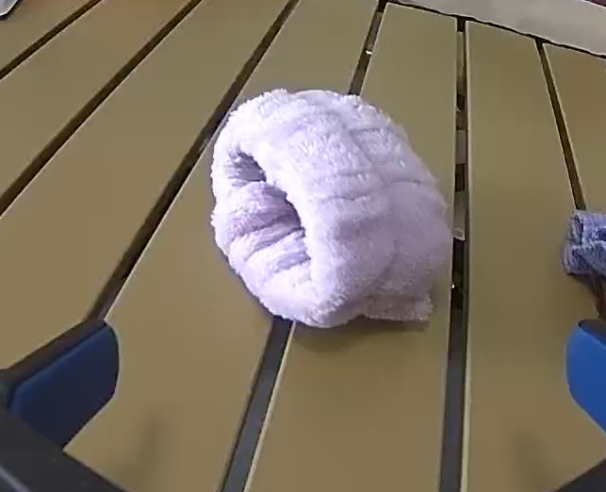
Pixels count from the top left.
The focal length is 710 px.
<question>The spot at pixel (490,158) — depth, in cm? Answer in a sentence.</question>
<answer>The spot at pixel (490,158) appears at a camera distance of 34.4cm.</answer>
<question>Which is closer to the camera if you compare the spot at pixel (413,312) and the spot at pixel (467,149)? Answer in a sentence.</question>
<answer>Weighing the spot at pixel (413,312) against the spot at pixel (467,149) for camera distance, the nearer is the spot at pixel (413,312).</answer>
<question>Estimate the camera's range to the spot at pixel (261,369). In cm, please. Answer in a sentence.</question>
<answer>From where the picture was taken, the spot at pixel (261,369) is about 22.4cm away.</answer>
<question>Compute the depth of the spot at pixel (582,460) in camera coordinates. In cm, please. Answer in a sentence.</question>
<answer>The spot at pixel (582,460) is at a depth of 20.8cm.</answer>
